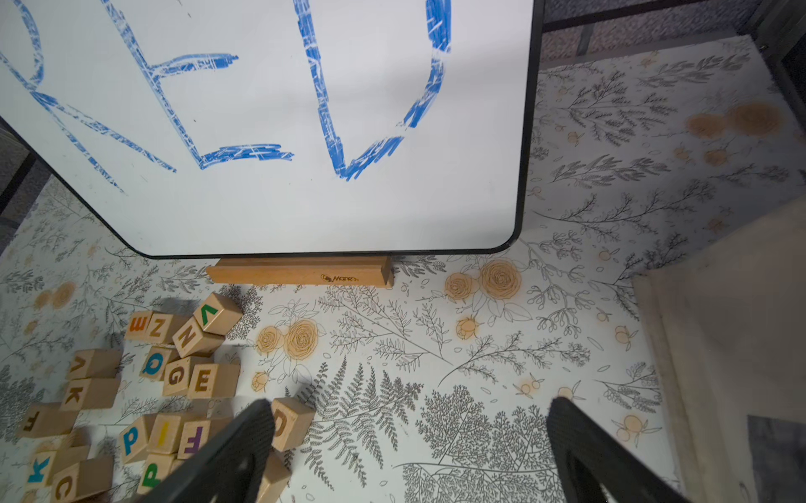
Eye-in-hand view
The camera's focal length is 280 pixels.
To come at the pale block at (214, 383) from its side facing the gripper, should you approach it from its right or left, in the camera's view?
right
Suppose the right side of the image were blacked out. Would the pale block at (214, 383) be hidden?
no
